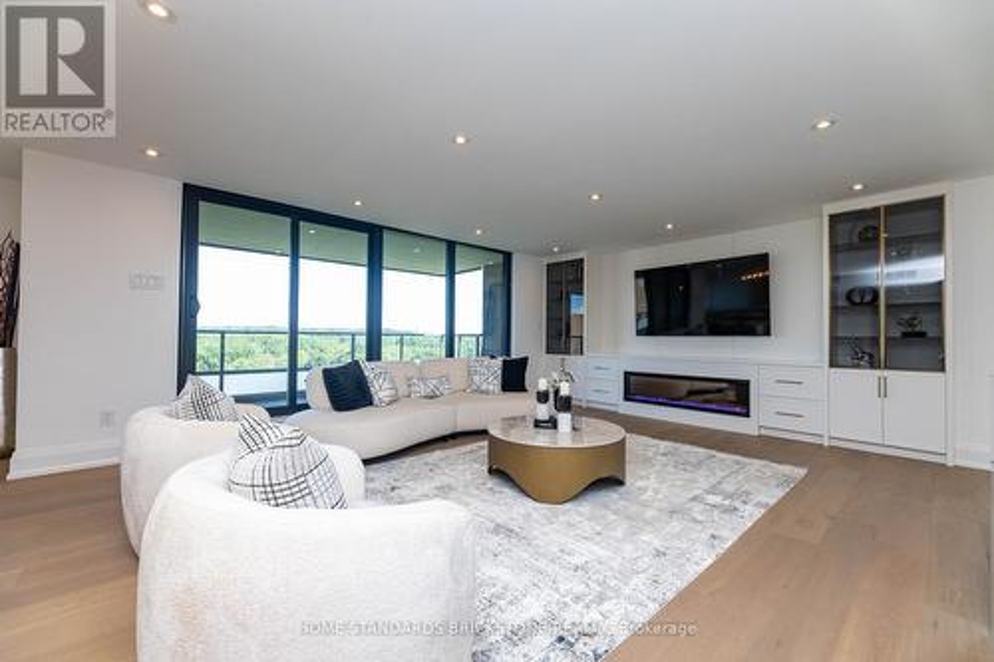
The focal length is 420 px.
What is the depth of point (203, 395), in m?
2.289
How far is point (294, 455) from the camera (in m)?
1.265
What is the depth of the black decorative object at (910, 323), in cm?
389.6
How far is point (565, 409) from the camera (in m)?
3.061
